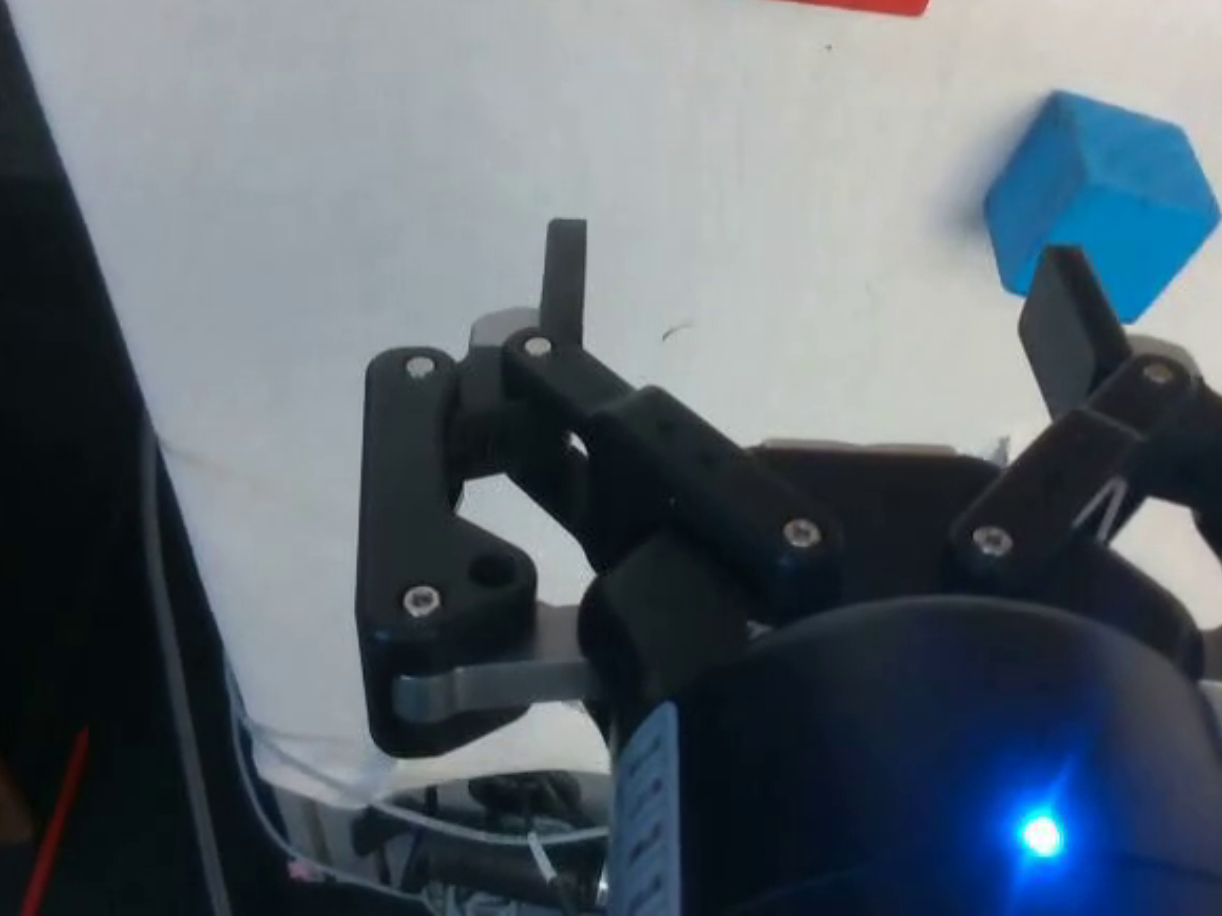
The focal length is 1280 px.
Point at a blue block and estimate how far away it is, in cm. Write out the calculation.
Position in the image: (1104, 178)
Opposite edges: (998, 179), (1202, 241)
Apparent size = √((1202 - 998)² + (241 - 179)²) = 213 px
Actual size ≈ 7.1 cm
Depth = focal length × actual size / apparent size = 1280 × 7.1 / 213 = 42.7 cm
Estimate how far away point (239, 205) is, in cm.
47.6
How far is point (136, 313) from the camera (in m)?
0.519
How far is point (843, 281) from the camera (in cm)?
49.5
